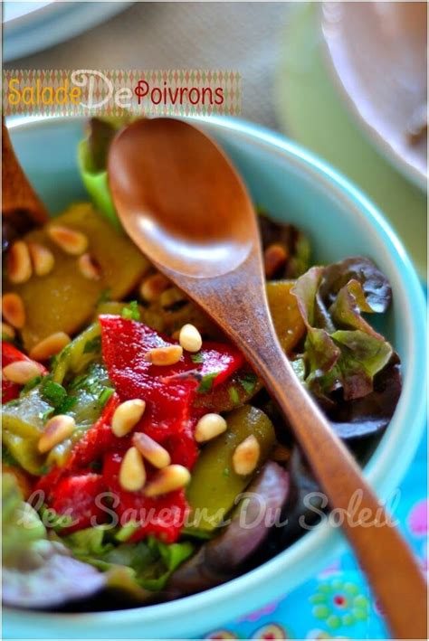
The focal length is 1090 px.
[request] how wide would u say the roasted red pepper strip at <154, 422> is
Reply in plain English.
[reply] The real width of the roasted red pepper strip at <154, 422> is roughly 3 centimetres.
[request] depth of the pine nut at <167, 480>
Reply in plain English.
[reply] The pine nut at <167, 480> lies at roughly 27 centimetres from the camera.
